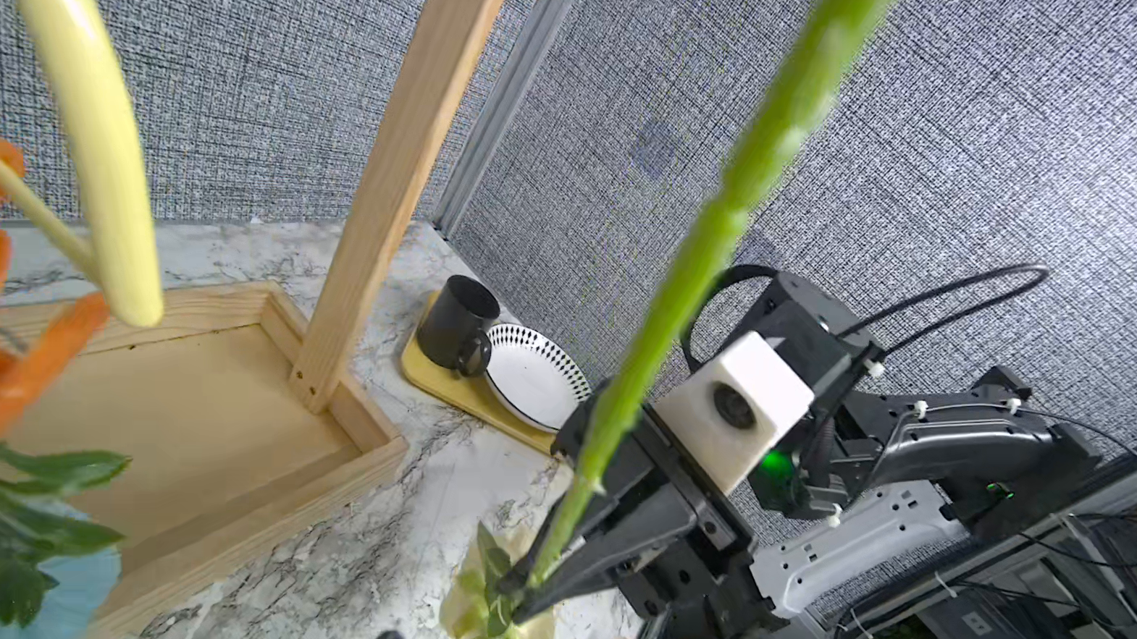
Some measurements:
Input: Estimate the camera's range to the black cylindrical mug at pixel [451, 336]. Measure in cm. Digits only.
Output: 63.3
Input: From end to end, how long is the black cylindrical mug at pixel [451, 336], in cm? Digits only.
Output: 11.8
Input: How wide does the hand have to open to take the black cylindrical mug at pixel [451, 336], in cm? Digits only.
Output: 8.2
